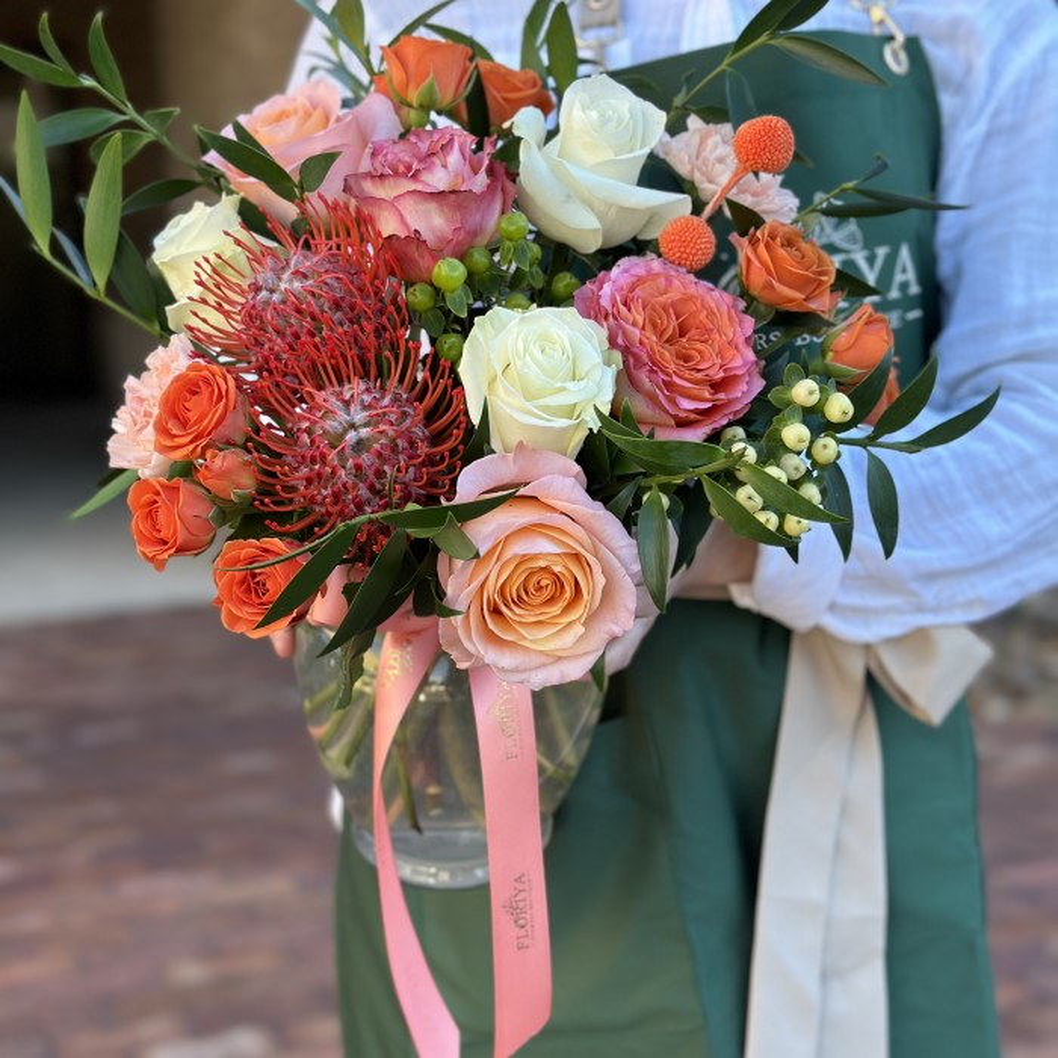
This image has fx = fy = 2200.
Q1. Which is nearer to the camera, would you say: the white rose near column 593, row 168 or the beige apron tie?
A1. The white rose

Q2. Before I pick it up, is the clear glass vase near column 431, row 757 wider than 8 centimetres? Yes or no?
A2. Yes

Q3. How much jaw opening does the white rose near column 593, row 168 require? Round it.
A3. 7 centimetres

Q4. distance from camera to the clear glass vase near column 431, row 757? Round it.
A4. 101 centimetres

